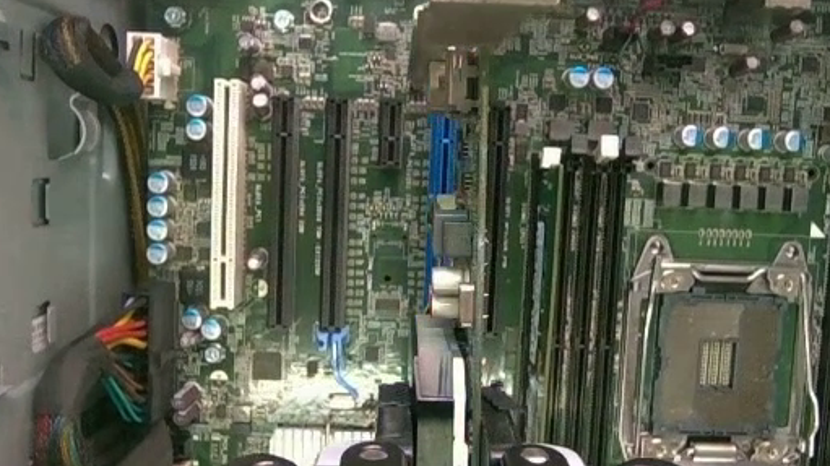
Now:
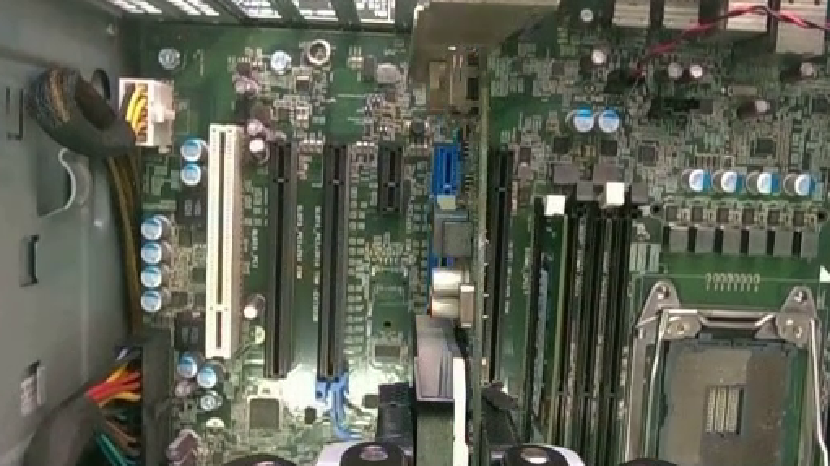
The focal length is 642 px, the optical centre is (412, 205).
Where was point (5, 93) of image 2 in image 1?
[19, 34]
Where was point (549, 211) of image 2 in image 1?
[546, 163]
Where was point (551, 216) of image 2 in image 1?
[547, 168]
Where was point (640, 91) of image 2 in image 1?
[634, 49]
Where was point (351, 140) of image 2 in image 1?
[352, 96]
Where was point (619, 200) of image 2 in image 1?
[614, 153]
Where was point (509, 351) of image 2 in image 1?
[506, 305]
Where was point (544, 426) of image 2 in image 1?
[541, 375]
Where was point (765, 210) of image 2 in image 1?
[757, 166]
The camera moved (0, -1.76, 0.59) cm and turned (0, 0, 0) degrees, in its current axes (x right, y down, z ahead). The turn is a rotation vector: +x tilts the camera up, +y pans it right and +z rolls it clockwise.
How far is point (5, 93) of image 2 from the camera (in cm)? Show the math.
Match in image 1: (19, 34)
Lens distortion: small
With the camera's turn undone = (19, 34) rotated by (0, 0, 0) degrees = (19, 34)
Parallax in y = 34 - 93 = -59 px
Pixels from centre = 34 - 205 = -171 px
Depth = (focal length * move down - pixels from centre * move ahead) / parallax = (642 * (-1.76) - (-171) * 0.59) / (-59) = (-1129.92 - (-100.89)) / (-59) = -1029.03 / (-59) = 17.4 cm
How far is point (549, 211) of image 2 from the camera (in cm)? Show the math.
Match in image 1: (546, 163)
Lens distortion: small
With the camera's turn undone = (546, 163) rotated by (0, 0, 0) degrees = (546, 163)
Parallax in y = 163 - 211 = -48 px
Pixels from centre = 163 - 205 = -42 px
Depth = (focal length * move down - pixels from centre * move ahead) / parallax = (642 * (-1.76) - (-42) * 0.59) / (-48) = (-1129.92 - (-24.78)) / (-48) = -1105.14 / (-48) = 23.0 cm
